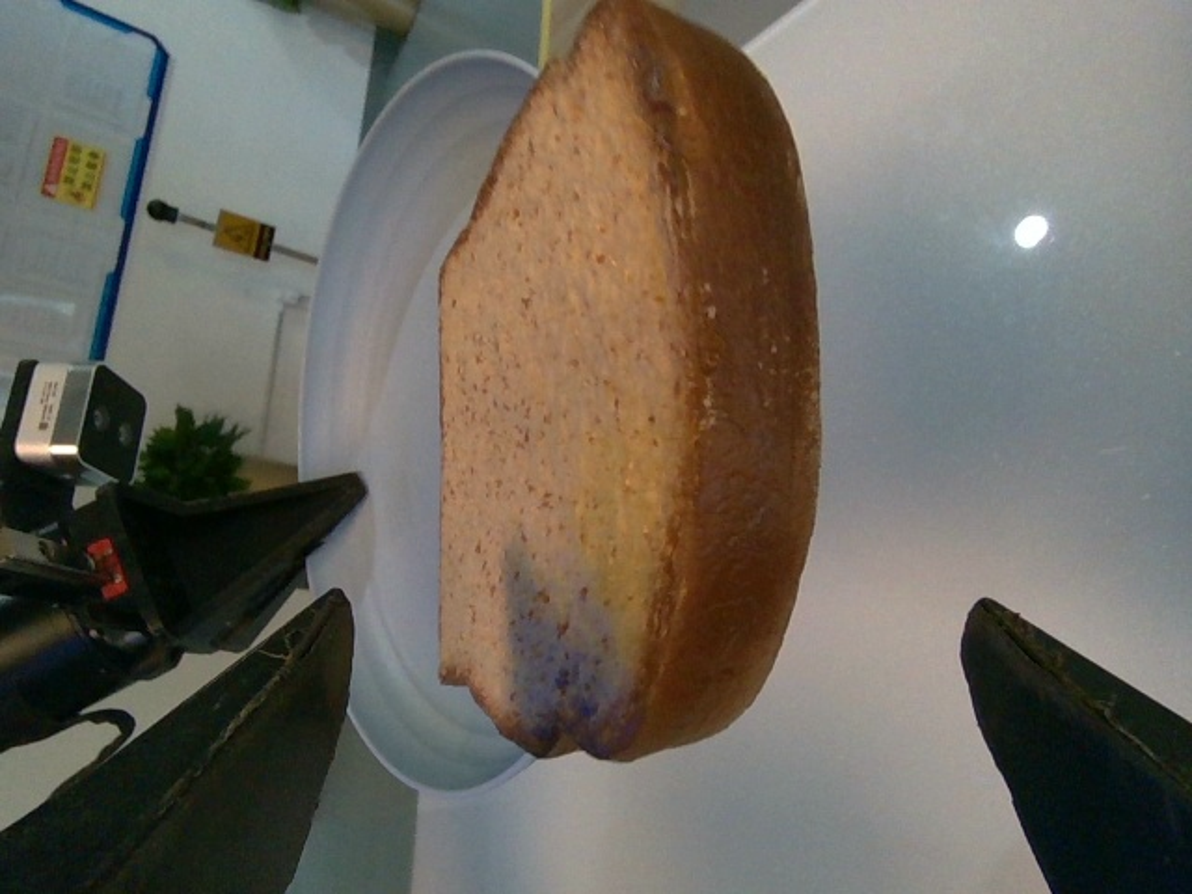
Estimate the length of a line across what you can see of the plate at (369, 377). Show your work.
True size ≈ 21.8 cm
Opposite edges: (415, 786), (419, 75)
Apparent size = sqrt((419 - 415)^2 + (786 - 75)^2) = 711 px
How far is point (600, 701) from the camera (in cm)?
10.3
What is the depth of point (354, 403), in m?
0.299
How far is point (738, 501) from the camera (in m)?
0.085
